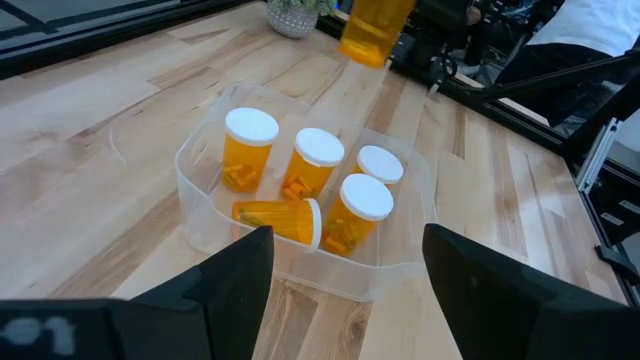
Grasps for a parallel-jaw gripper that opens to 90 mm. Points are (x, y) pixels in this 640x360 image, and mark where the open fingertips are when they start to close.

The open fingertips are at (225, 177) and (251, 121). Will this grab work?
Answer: Yes

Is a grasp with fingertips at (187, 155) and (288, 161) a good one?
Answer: No

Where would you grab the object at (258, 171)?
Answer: [[212, 145], [277, 153]]

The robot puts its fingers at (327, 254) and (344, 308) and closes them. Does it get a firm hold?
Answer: Yes

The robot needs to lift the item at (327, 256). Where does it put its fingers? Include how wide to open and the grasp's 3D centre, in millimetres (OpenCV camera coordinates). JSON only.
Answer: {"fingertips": [[361, 261], [366, 308]], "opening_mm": 41, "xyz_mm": [33, 81, 259]}

